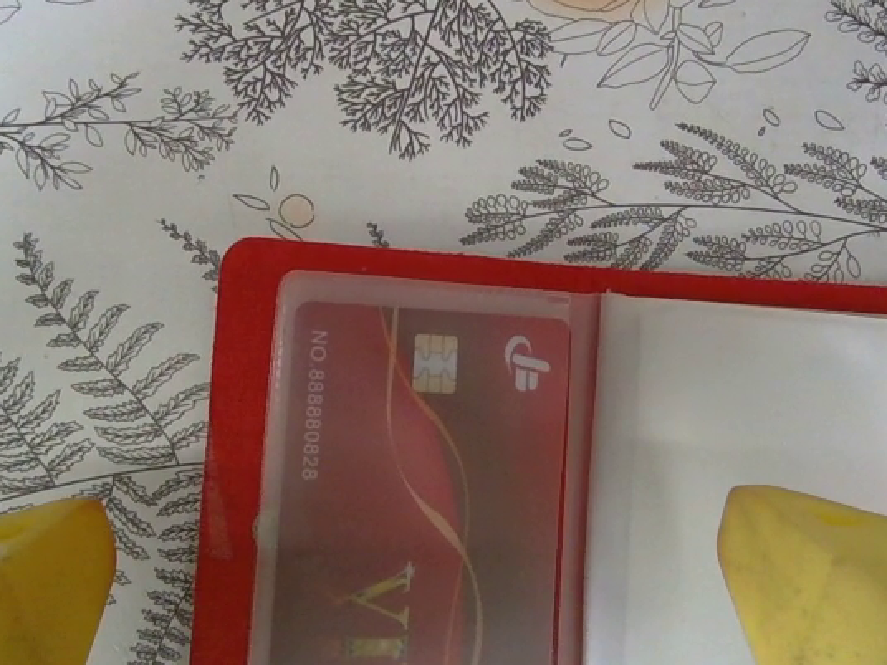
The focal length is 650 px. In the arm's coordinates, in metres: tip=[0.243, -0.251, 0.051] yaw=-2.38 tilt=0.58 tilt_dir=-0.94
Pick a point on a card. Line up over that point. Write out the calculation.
Card: at (417, 454)
Where the gripper would land: (402, 491)
Error right in the image ~ 0.003 m
Error up in the image ~ 0.007 m
Image right, in the arm's axes = (cos(yaw), sin(yaw)) = (cos(-2.38), sin(-2.38)) = (-0.724, -0.690)
Image up, in the arm's axes = (-sin(yaw), cos(yaw)) = (0.690, -0.724)
Move = error right * image right + error up * image up = 0.003 * (-0.724, -0.690) + 0.007 * (0.690, -0.724) = (0.003, -0.007) m
New position = tip + move = (0.243, -0.251) + (0.003, -0.007) = (0.246, -0.258) m
Distance to move = sqrt(0.003**2 + (-0.007)**2) = 0.008 m
Lined up before the move (within 0.02 m)? 0.008 < 0.02, so yes
